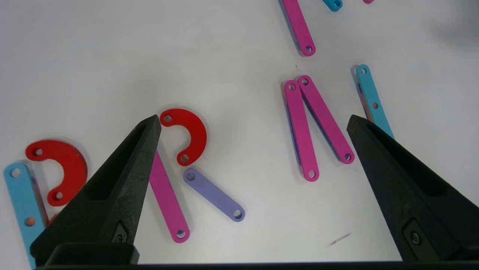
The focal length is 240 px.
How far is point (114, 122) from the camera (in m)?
0.273
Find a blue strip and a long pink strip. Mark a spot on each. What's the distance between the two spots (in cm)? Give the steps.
Blue strip: at (22, 195), depth ≈ 23.7 cm
Long pink strip: at (296, 111), depth ≈ 30.5 cm
Gap across the image ≈ 30.2 cm
Depth gap = 30.5 - 23.7 = 6.8 cm
Distance = √(gap across the image² + depth gap²) = √(30.2² + 6.8²) = 31.0 cm
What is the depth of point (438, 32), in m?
0.379
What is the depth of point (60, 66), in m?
0.269
